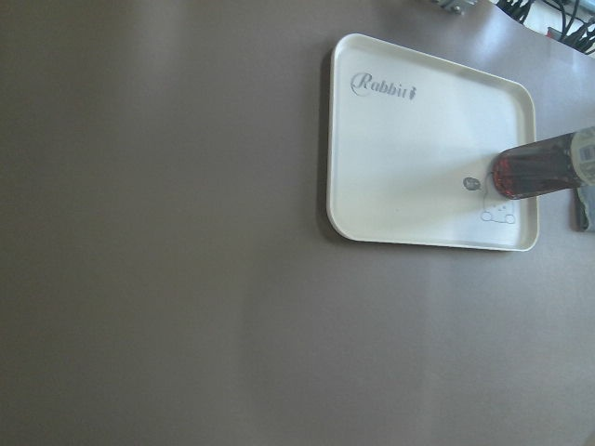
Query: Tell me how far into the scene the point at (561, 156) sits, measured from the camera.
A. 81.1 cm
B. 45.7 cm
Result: B
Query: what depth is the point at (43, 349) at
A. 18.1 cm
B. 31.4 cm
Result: B
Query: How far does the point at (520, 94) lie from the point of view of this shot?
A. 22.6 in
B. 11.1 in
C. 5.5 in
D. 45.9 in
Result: A
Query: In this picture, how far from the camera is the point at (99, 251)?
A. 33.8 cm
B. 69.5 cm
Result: A
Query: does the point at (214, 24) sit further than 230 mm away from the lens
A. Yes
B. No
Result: A
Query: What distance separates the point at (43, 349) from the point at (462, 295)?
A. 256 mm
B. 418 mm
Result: B
